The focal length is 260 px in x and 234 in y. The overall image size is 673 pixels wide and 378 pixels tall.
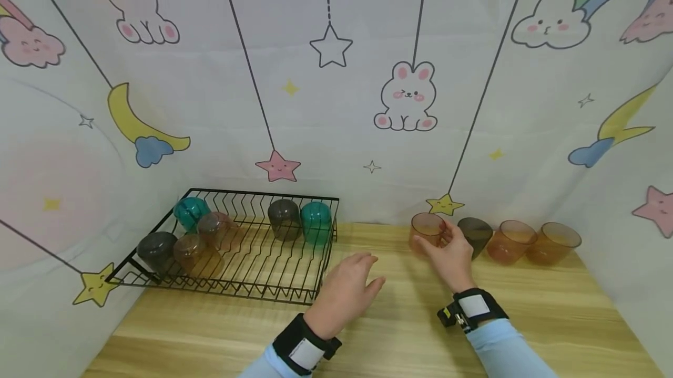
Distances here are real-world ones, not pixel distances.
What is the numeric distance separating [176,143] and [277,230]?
32.1 cm

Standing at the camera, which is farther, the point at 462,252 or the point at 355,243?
the point at 355,243

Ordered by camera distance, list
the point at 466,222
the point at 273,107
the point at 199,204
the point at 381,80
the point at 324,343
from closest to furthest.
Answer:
1. the point at 324,343
2. the point at 381,80
3. the point at 273,107
4. the point at 466,222
5. the point at 199,204

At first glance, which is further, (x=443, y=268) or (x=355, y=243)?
(x=355, y=243)

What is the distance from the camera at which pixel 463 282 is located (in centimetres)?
45.3

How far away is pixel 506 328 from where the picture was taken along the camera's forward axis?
388 mm

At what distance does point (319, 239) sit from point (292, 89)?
1.205 ft

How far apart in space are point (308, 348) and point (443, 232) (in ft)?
1.242

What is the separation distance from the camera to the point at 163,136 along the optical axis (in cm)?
58.5

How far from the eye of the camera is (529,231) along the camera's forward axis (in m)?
0.613

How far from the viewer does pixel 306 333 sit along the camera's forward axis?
1.153 feet

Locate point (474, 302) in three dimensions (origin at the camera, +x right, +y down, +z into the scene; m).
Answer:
(0.216, 0.205, 0.418)

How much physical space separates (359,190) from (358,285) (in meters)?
0.300

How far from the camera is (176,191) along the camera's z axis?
65.3cm

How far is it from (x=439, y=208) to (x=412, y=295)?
0.793ft

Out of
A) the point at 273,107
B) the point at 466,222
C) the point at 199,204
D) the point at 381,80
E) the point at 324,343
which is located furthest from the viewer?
the point at 199,204

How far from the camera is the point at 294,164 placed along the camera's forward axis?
599mm

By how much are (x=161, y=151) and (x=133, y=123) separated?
88 mm

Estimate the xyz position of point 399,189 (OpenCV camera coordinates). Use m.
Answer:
(0.142, 0.002, 0.628)

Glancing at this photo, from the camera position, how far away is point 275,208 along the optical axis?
630 mm

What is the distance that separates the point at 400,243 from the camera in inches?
26.02

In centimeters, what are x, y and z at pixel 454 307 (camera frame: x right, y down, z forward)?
(19.7, 22.9, 44.8)

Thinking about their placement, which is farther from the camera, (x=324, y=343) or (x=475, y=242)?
(x=475, y=242)
